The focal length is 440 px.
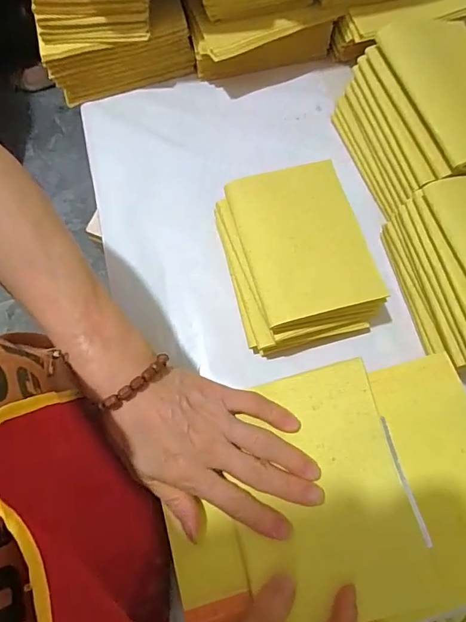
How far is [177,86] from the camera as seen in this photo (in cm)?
55.0

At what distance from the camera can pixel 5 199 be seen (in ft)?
0.94

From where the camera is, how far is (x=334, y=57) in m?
0.55

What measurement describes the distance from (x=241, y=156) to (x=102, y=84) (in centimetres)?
19.2

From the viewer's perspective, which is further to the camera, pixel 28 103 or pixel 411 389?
pixel 28 103

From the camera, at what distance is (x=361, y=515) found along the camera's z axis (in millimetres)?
292

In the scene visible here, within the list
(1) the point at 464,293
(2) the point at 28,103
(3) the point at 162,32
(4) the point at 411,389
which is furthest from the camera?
(2) the point at 28,103

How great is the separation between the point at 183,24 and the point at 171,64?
0.182 feet

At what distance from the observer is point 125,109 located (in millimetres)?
539

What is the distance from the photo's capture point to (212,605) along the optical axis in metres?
0.28

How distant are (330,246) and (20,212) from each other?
0.26 metres

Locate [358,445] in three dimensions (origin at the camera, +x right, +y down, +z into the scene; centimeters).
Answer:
(8.7, 9.2, 30.2)

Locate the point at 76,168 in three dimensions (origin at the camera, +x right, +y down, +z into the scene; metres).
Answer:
(-0.565, -0.511, 1.578)

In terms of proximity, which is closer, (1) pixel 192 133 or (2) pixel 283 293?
(2) pixel 283 293

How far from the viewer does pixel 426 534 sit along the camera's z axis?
0.944 feet

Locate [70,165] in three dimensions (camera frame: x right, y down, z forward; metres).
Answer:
(-0.587, -0.522, 1.578)

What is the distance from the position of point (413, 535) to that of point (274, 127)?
449 millimetres

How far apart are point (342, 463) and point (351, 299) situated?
0.471 feet

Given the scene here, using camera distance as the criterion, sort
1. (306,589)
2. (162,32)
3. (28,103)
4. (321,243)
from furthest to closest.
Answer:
(28,103) → (162,32) → (321,243) → (306,589)

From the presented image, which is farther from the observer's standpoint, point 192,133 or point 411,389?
point 192,133

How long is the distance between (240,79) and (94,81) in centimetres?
18.3

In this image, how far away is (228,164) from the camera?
530mm

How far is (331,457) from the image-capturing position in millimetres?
303
